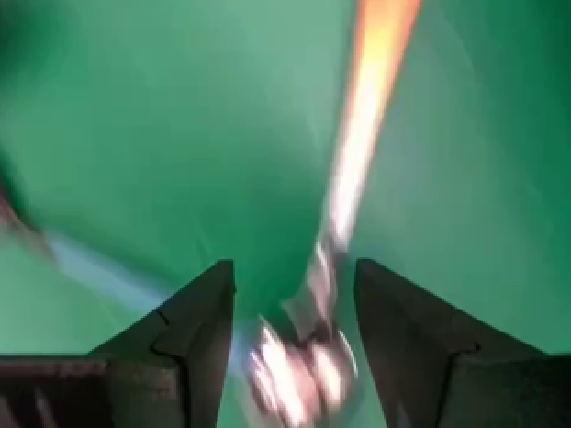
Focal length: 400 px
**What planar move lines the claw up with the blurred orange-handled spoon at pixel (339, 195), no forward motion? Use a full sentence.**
For a straight-on approach to the blurred orange-handled spoon at pixel (339, 195), shift the end effector 18 millimeters right and 15 millimeters up.

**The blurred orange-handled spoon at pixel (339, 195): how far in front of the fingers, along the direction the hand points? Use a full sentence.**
The fingertips would come level with the blurred orange-handled spoon at pixel (339, 195) after a forward move of 26 millimeters.

